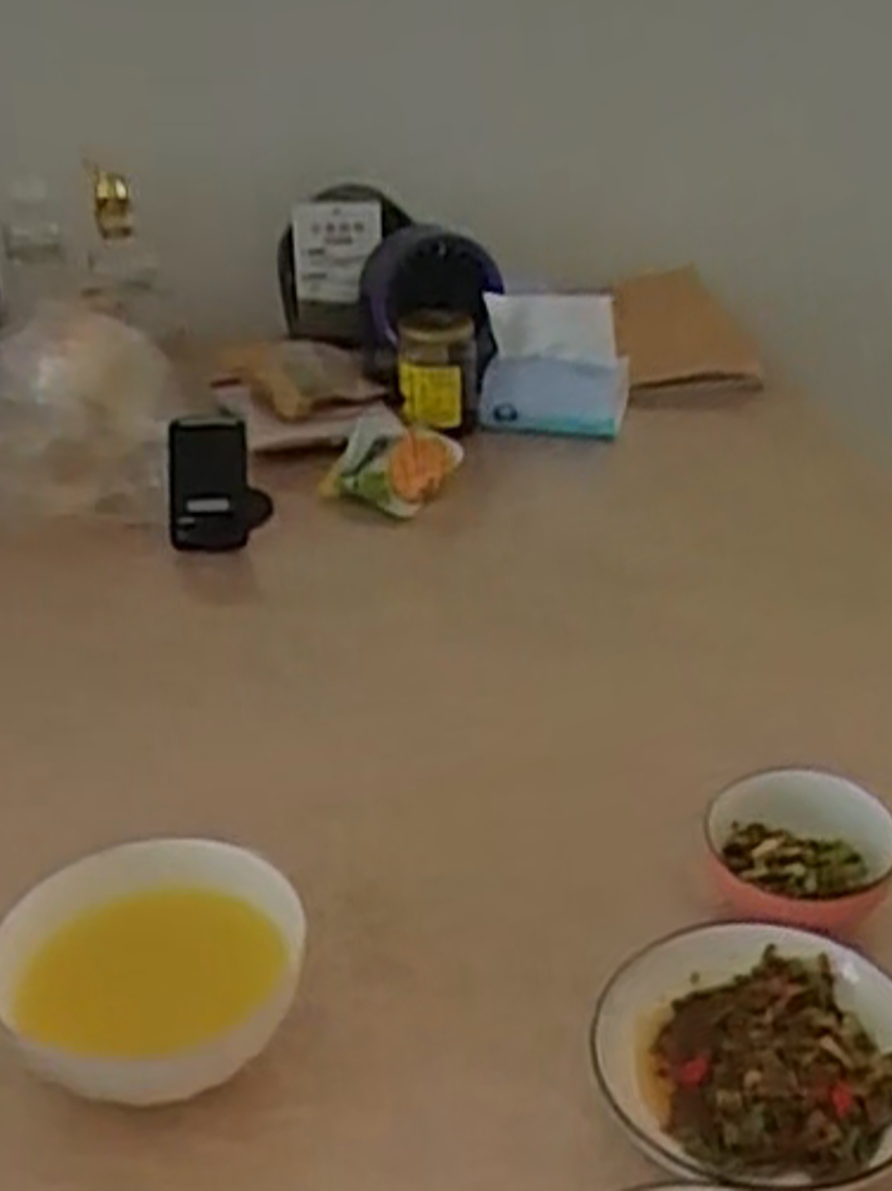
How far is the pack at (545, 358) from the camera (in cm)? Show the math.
Edges: (481, 380), (628, 380)
True size: about 13.7 cm
Size in pixels = 628 - 481 = 147 px
Focal length: about 1510 px
Distance from the camera = focal length * true size / size in pixels = 1510 * 13.7 / 147 = 140.7 cm
